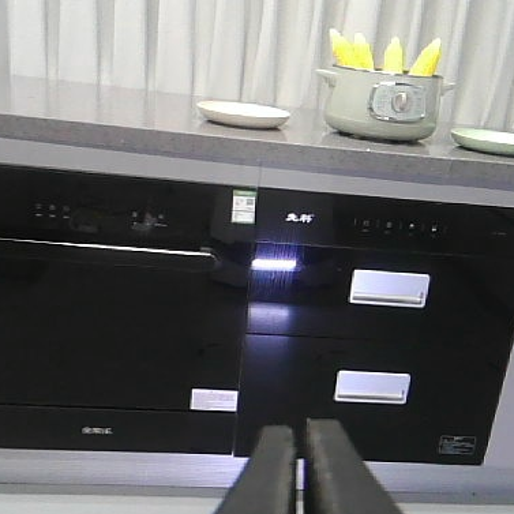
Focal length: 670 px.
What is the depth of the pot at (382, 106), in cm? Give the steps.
Physical size ≈ 12.8 cm
Edge pixels: (379, 138), (386, 72)
Size in the image = √((386 - 379)² + (138 - 72)²) = 66 px
Depth = focal length · physical size / size in the image = 670 · 12.8 / 66 = 129.9 cm
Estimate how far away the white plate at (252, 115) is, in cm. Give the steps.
Physical size ≈ 17.9 cm
Edge pixels: (199, 109), (287, 119)
Size in the image = √((287 - 199)² + (119 - 109)²) = 89 px
Depth = focal length · physical size / size in the image = 670 · 17.9 / 89 = 134.8 cm
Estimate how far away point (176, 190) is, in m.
1.288
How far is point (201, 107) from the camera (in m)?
1.376
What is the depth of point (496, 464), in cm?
163.1
